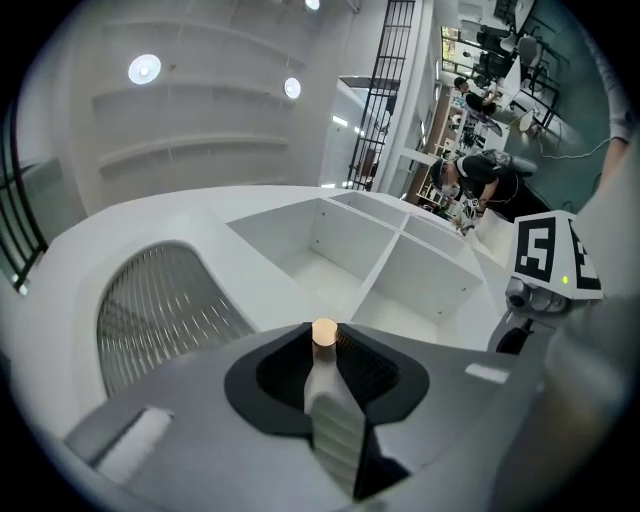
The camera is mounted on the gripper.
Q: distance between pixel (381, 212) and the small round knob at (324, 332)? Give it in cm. 69.6 cm
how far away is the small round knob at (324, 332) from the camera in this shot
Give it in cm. 10.6 cm
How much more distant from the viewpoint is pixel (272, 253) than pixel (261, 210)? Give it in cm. 10.2 cm
